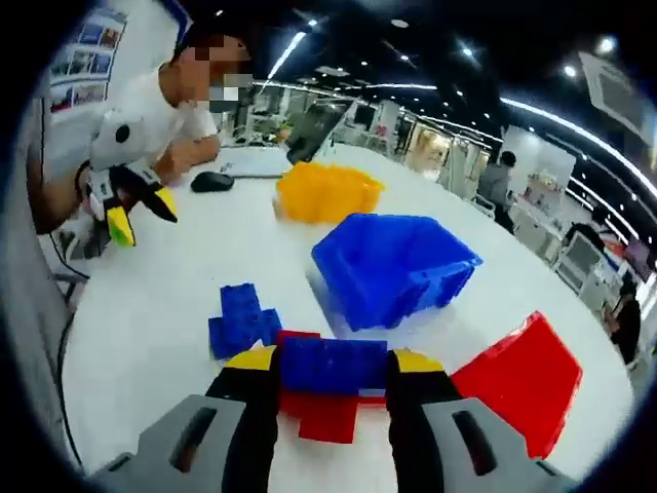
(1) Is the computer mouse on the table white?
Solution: No, it's black.
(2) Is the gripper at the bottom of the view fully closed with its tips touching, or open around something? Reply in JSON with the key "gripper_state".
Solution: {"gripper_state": "open around something"}
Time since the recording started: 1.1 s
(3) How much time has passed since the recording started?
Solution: 1.1 seconds have passed since the recording started.
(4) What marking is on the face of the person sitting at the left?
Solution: A blurry pixelated mosaic
(5) More than 1 metre between the camera and the black mouse at pixel column 213, row 182?
Solution: No.
